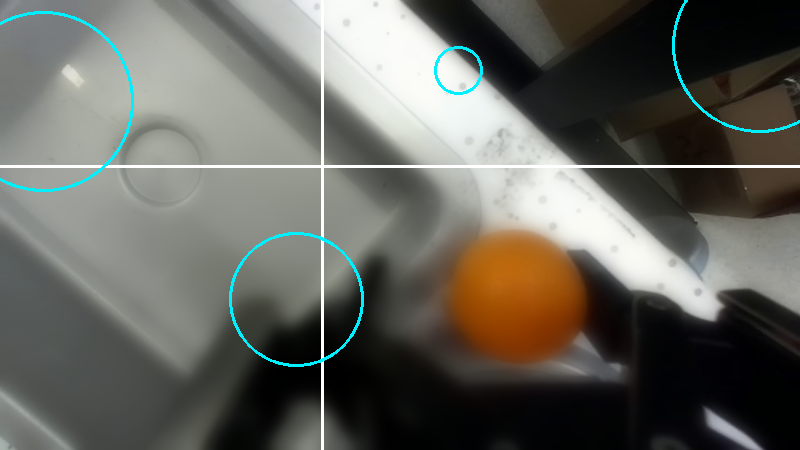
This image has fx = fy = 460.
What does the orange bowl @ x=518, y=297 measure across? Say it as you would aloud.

Four centimetres

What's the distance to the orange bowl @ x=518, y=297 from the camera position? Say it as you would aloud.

Fourteen centimetres

